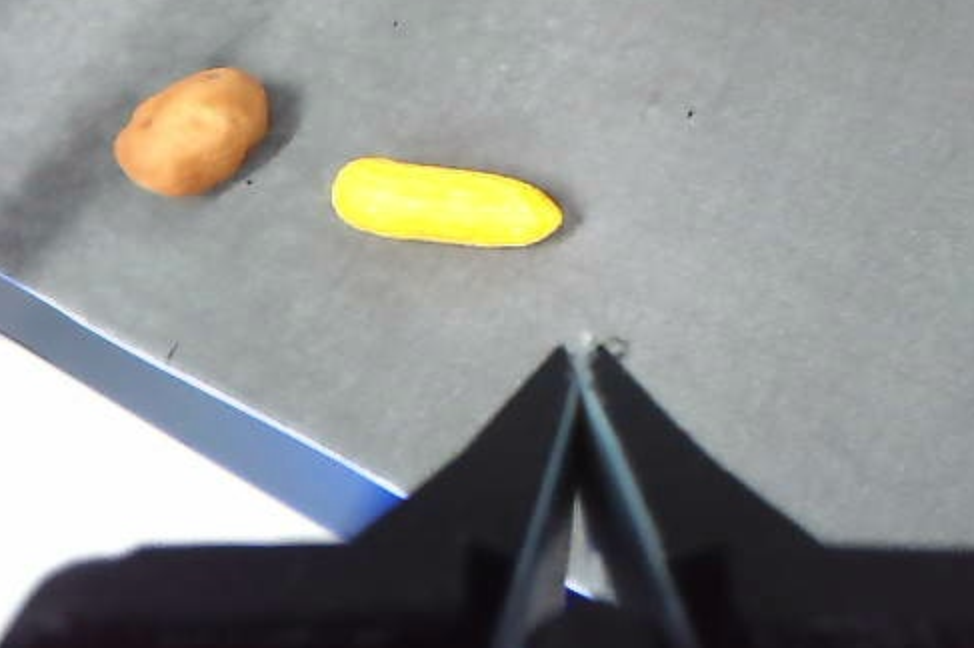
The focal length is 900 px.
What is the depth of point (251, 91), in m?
0.556
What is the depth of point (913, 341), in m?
0.442
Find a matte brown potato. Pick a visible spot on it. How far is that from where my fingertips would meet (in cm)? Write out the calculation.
Where the fingertips would meet: at (583, 367), depth ~ 13.4 cm
Matte brown potato: at (189, 137), depth ~ 53.0 cm
Forward = object depth - fingertip depth = 53.0 - 13.4 = 39.6 cm
Right of the fingertips ~ -23.1 cm
Down from the fingertips ~ -5.9 cm
Total distance = sqrt(forward**2 + right**2 + down**2) = sqrt(39.6**2 + (-23.1)**2 + (-5.9)**2) = 46.2 cm
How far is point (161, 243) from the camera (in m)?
0.562
